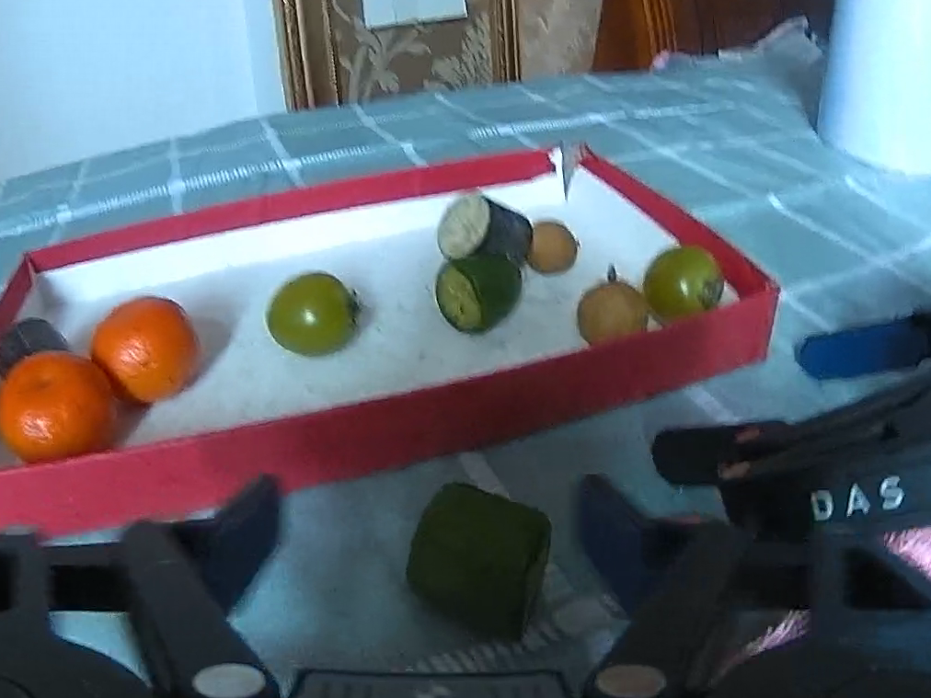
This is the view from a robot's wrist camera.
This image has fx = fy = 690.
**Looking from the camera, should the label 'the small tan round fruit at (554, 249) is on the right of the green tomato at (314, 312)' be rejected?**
No

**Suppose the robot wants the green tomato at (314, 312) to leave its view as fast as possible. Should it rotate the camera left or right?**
Right

